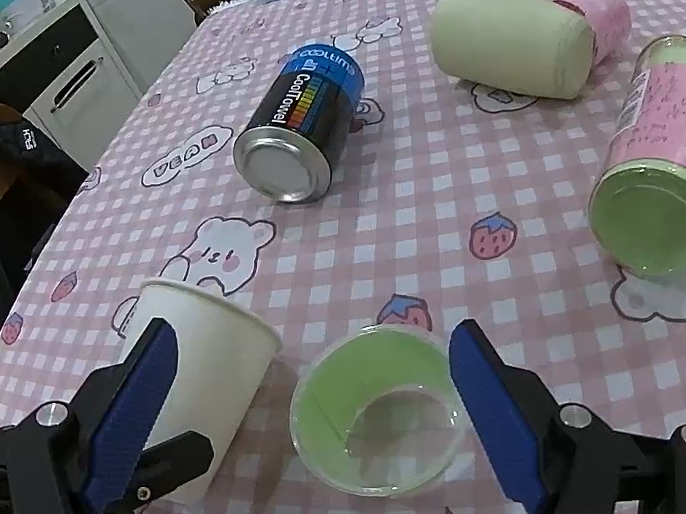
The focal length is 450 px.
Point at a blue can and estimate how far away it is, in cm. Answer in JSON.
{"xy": [302, 125], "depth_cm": 26.3}
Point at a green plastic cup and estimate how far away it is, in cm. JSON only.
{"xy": [375, 417], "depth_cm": 18.2}
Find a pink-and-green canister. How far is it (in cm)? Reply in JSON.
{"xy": [668, 158], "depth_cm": 13.7}
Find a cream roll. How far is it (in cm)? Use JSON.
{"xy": [511, 48], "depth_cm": 26.3}
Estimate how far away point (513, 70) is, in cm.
27.1
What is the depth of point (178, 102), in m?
0.511
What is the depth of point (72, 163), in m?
1.002
